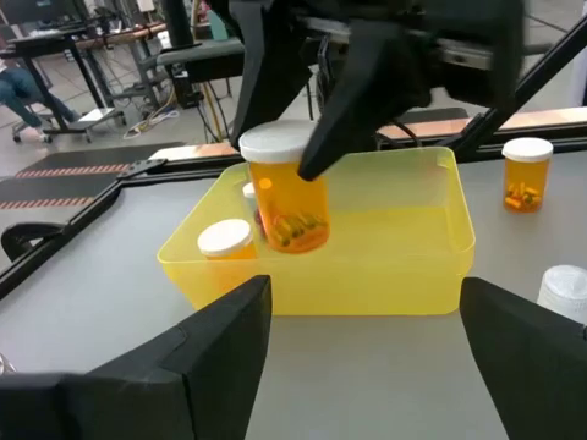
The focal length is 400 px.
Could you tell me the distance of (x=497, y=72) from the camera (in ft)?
0.533

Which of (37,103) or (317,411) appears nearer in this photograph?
(317,411)

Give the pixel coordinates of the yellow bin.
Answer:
(427, 251)

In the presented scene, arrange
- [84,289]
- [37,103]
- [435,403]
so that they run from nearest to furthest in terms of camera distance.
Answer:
1. [435,403]
2. [84,289]
3. [37,103]

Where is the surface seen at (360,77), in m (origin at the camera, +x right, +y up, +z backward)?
(0.030, 0.064, -0.176)

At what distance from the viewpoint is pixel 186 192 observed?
58.2 cm

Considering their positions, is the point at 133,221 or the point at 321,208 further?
the point at 133,221

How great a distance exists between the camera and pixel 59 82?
13.304 ft

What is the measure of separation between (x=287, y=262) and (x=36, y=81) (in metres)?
4.238

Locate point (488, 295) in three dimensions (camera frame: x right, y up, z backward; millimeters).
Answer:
(45, -17, -87)

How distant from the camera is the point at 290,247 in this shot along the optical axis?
220 mm

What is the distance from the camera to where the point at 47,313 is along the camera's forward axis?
41.1 cm

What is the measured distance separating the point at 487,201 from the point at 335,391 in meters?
0.274

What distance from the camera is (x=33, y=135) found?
436.4 cm

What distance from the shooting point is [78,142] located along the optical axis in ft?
12.767

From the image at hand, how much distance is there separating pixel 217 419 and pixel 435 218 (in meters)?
0.371

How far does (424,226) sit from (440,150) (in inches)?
3.18

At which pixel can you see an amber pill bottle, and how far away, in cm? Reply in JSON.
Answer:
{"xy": [289, 202], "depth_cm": 20.4}

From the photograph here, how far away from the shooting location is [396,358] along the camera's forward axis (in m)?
0.276
